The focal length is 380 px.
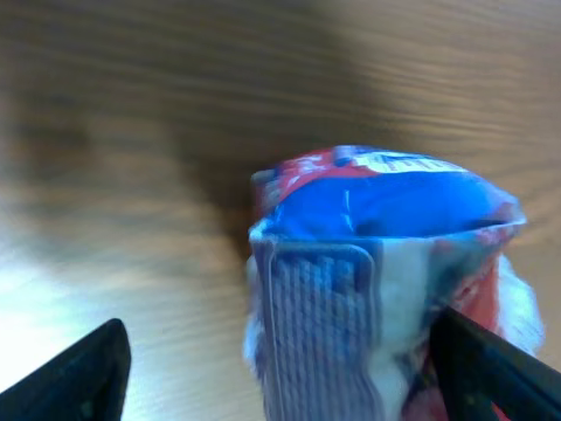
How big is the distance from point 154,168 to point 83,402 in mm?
106

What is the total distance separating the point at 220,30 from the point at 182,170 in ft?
0.212

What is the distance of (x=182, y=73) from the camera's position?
162 mm

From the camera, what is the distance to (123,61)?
15.0cm

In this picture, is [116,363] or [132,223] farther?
[132,223]

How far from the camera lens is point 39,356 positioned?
0.145 m

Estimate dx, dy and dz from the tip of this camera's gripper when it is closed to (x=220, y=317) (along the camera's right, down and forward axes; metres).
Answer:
(-0.026, 0.017, 0.087)

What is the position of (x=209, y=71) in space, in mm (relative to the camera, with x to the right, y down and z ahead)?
(-32, -62, 168)

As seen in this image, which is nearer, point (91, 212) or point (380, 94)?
point (91, 212)

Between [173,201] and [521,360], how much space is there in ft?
0.445

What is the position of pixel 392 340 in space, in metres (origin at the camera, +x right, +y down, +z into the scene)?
(0.024, 0.028, 0.082)

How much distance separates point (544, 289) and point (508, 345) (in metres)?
0.316

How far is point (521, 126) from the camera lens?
291 mm

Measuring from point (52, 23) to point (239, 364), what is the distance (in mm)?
168

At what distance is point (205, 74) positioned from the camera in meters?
0.167

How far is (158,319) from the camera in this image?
167mm

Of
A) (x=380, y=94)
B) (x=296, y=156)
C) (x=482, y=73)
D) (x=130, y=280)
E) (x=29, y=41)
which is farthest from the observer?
(x=482, y=73)

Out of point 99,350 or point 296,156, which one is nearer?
point 99,350

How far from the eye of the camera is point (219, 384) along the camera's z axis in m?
0.185

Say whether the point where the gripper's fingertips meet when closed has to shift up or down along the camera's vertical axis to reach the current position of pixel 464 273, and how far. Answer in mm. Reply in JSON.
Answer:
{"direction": "up", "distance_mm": 21}

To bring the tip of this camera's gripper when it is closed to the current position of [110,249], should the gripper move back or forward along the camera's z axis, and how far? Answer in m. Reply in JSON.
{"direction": "forward", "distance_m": 0.059}

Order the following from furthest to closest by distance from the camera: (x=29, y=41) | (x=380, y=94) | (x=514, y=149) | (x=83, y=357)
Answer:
1. (x=514, y=149)
2. (x=380, y=94)
3. (x=29, y=41)
4. (x=83, y=357)

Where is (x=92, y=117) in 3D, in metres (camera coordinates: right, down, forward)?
(-0.074, -0.037, 0.146)

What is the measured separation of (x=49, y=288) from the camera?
0.474 ft

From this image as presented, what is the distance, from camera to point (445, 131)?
0.248 m

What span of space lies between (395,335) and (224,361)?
4.90 inches

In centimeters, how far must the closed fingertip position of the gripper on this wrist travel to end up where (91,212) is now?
9.7
